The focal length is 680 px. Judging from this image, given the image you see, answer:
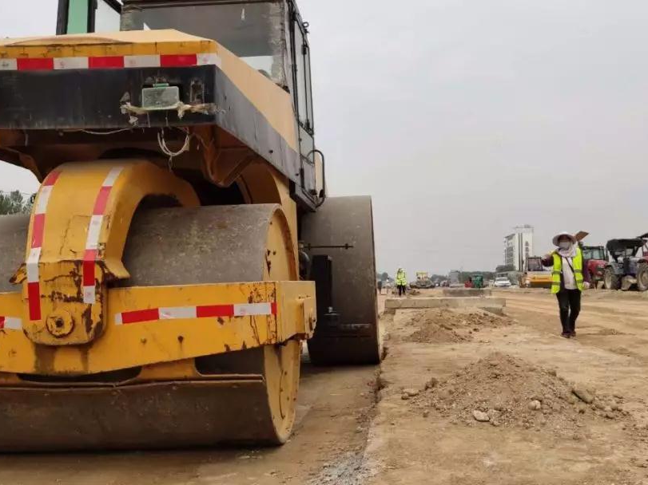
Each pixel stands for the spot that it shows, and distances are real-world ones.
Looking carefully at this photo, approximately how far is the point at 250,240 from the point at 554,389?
205 cm

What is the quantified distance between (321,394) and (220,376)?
2389mm

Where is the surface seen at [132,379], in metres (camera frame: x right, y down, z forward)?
(-0.80, 0.57, 2.88)

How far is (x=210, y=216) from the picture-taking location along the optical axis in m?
3.26

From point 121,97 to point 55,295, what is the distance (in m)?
0.86

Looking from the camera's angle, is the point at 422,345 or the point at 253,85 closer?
the point at 253,85

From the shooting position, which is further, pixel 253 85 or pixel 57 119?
pixel 253 85

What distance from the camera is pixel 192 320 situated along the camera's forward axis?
2.80m

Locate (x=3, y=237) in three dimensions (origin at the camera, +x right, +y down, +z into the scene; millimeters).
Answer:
(-1504, -24, 3275)

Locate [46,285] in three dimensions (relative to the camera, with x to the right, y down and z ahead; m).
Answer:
(-1.10, 0.17, 2.77)

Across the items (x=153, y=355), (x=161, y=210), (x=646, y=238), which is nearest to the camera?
(x=153, y=355)

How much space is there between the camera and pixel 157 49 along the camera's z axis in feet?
9.43

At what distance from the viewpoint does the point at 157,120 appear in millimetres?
2879

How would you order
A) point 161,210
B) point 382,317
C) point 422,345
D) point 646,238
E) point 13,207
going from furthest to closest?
point 13,207 → point 646,238 → point 382,317 → point 422,345 → point 161,210

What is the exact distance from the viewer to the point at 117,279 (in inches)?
112

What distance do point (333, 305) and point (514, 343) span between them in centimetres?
266

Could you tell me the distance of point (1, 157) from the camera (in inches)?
137

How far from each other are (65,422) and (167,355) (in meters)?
0.70

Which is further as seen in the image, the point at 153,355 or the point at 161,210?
the point at 161,210

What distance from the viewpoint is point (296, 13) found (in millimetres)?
5111

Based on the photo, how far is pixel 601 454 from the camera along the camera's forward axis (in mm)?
2956

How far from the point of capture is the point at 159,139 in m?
3.04

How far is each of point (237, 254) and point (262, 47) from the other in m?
2.13
